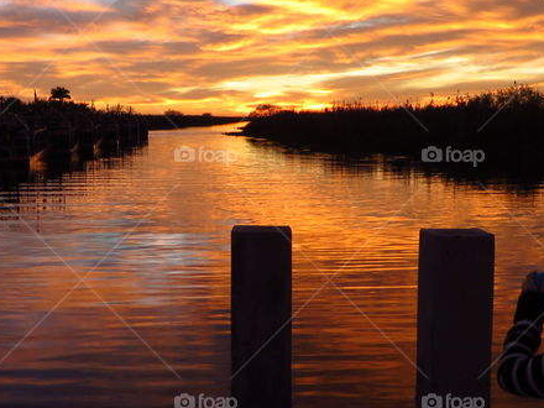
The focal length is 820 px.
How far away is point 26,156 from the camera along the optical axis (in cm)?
5298

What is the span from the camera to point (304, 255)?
1669 cm

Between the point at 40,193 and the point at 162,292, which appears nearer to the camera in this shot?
the point at 162,292

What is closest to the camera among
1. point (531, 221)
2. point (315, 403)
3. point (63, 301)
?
point (315, 403)

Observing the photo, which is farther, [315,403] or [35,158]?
[35,158]

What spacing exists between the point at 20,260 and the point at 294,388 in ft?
29.8

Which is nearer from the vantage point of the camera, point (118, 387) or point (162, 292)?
point (118, 387)

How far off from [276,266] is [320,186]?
29.2 meters

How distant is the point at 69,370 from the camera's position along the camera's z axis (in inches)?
341

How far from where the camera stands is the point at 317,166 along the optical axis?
48175 millimetres

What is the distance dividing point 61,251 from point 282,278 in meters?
12.9

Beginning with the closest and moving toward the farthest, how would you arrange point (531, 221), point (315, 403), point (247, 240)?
point (247, 240) → point (315, 403) → point (531, 221)

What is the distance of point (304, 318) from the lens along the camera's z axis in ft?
37.2

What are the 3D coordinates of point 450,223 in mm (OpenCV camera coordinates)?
(4520, 506, 21563)

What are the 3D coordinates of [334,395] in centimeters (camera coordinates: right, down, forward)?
(61, 189, 817)

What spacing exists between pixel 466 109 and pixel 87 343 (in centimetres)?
5299

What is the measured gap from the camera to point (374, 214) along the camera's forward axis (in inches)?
937

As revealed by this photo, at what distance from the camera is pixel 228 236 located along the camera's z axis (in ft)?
65.3

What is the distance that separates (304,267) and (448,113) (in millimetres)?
47826

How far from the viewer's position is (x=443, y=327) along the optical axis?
491cm

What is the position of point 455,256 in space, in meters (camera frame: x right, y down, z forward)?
(1.06, 0.31, 4.91)

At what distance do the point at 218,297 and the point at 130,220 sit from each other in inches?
425

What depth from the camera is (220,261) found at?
16035mm
